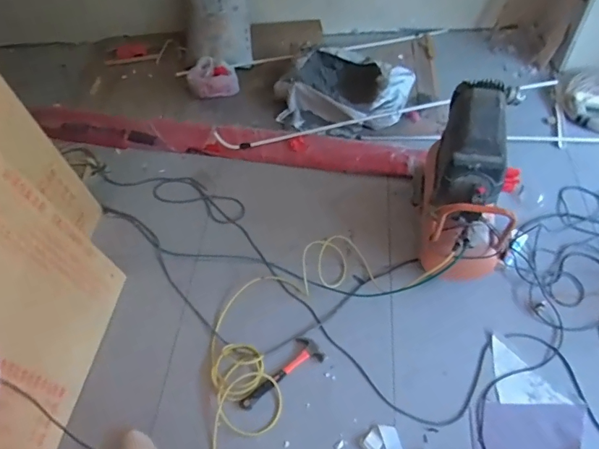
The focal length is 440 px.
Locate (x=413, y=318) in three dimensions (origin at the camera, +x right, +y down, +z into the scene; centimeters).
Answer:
(40.2, 33.2, 156.1)

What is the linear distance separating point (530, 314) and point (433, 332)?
0.34 meters

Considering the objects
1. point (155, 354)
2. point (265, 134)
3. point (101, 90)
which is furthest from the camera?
point (101, 90)

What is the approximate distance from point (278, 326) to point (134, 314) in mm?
553

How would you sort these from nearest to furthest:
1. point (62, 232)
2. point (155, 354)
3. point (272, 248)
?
point (62, 232) → point (155, 354) → point (272, 248)

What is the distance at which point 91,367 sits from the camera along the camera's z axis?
1557 mm

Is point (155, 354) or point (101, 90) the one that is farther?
point (101, 90)

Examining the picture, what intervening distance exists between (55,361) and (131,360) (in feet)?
0.86

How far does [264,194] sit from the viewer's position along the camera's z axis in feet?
6.11

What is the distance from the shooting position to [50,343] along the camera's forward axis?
4.501 feet

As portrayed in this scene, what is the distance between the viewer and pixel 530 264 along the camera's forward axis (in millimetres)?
1589

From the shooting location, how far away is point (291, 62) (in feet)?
7.66

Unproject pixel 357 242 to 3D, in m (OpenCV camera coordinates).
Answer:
(0.230, 0.071, 1.744)

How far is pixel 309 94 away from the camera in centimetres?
207.9

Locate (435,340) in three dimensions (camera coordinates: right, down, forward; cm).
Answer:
(46.6, 39.5, 151.0)

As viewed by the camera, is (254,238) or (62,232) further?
(254,238)

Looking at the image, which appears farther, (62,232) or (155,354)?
(155,354)

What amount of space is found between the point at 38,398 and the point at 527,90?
93.64 inches

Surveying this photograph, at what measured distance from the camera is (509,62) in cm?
224.7

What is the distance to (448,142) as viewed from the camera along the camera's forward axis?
1.44 metres

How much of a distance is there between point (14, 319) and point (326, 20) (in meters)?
2.11

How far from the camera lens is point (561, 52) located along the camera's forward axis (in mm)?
2132

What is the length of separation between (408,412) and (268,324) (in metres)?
0.62
